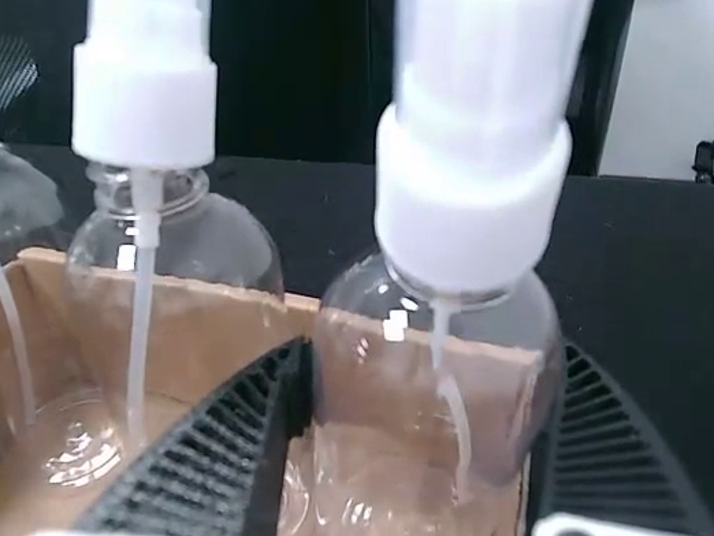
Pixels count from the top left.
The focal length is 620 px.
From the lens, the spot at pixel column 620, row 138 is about 1.526 metres away.
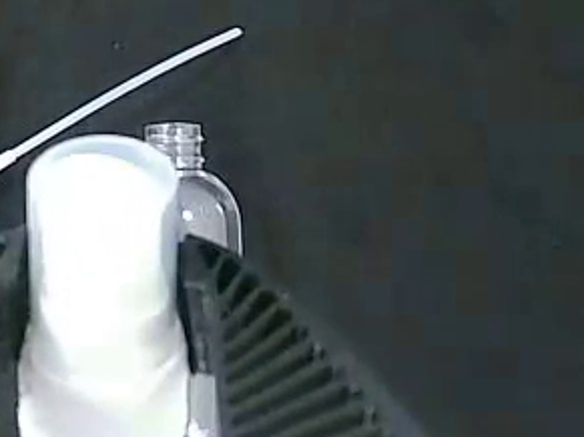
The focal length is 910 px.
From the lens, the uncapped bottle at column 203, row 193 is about 0.277 metres away.
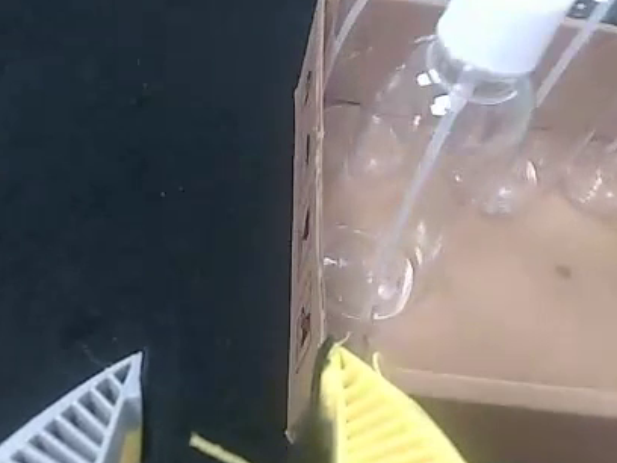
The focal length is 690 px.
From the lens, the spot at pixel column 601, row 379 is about 0.236 metres away.
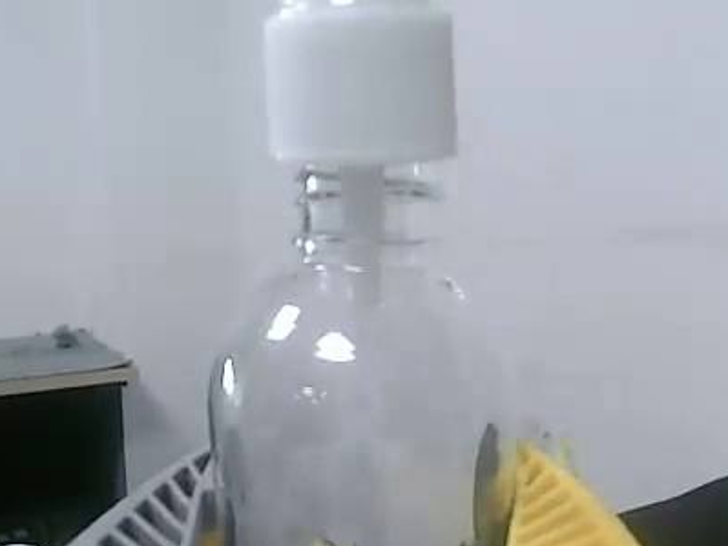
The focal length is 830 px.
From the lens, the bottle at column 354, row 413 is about 0.105 metres away.
